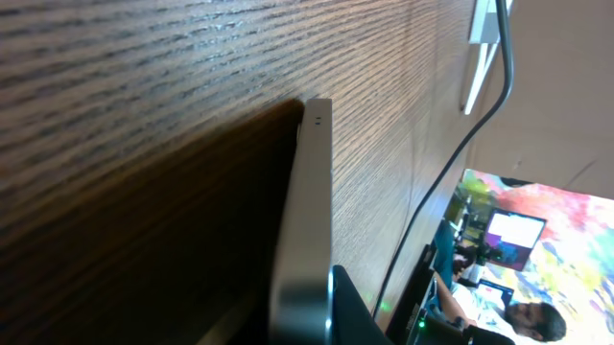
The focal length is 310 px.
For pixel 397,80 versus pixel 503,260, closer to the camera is pixel 397,80.
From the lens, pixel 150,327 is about 6.7 centimeters away.
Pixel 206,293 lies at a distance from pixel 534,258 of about 258.7 centimeters.
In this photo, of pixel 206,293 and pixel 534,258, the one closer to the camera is pixel 206,293.
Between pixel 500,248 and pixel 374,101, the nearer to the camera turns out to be pixel 374,101.
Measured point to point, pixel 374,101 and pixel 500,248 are 238.8 centimeters apart.
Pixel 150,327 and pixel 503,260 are 251.9 centimeters apart.
